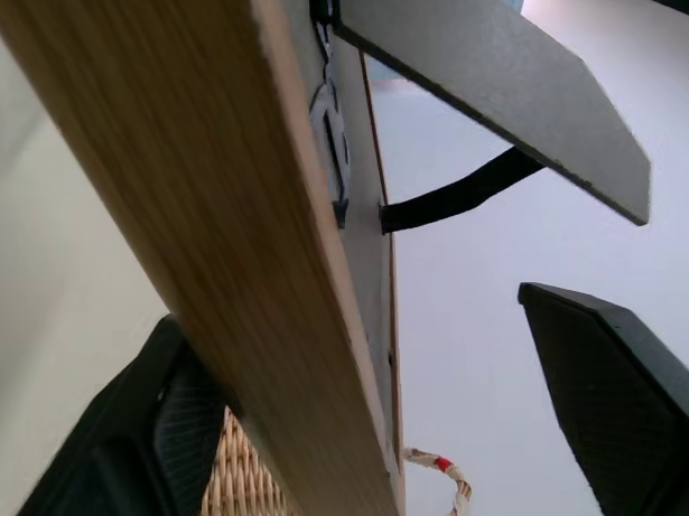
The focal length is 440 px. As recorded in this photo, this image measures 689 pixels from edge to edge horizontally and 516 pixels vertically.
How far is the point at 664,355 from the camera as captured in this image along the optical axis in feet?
0.220

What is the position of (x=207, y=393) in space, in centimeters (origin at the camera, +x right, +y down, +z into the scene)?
(-2.2, 2.2, 7.2)

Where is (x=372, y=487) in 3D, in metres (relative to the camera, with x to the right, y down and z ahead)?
(0.006, 0.046, 0.087)

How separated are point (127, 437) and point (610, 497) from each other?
0.075 meters

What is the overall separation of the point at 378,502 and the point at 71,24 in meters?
0.095

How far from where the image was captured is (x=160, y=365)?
6.5 cm

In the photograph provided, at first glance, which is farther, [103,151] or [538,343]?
[538,343]

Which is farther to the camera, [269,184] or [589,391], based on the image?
[589,391]

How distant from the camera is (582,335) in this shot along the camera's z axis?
78mm

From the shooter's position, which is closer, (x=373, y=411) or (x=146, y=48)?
(x=146, y=48)

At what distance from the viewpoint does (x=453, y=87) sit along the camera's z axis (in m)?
0.068

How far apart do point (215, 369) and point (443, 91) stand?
5.4 cm

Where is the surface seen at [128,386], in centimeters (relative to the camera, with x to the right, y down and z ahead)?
(-3.1, 1.9, 6.3)

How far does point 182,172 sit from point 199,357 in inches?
1.11

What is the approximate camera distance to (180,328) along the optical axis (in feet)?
0.221

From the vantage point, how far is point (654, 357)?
0.217 ft

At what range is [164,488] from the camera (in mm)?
61

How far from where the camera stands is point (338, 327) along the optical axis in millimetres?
60

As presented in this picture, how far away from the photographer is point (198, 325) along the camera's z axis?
63mm
